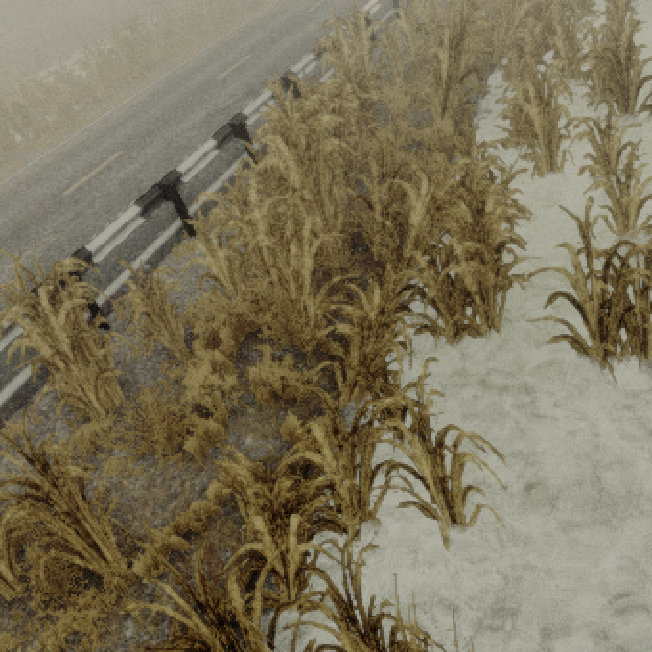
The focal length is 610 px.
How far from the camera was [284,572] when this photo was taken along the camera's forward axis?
4.30m

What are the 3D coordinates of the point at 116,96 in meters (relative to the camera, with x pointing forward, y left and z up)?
(18.34, 6.73, 7.34)

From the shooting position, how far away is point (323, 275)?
7.12m

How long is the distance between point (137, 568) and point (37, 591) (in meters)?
0.78

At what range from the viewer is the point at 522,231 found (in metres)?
7.67

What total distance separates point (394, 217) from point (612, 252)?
2514mm

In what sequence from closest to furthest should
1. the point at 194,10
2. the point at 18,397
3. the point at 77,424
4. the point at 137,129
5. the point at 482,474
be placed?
the point at 482,474
the point at 77,424
the point at 18,397
the point at 137,129
the point at 194,10

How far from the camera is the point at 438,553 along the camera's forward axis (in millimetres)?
4880

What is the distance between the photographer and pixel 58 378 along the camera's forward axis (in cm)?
565

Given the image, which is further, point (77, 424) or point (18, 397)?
point (18, 397)

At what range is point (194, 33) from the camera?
22879 millimetres

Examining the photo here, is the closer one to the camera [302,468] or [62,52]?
[302,468]

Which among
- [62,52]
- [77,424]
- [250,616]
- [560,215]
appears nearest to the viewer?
[250,616]

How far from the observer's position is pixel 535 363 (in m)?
5.98

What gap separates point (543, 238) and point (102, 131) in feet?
38.0

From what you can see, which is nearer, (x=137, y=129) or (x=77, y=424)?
(x=77, y=424)

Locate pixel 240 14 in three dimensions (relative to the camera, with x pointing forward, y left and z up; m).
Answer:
(23.84, 3.60, 13.12)

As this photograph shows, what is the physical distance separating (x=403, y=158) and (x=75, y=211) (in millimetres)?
5941

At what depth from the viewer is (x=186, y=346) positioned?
22.4 ft

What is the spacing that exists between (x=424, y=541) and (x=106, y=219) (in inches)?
288

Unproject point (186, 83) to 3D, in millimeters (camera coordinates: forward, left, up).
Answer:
(15836, 3840, 6697)

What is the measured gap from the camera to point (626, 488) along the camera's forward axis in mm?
4861

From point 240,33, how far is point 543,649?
787 inches
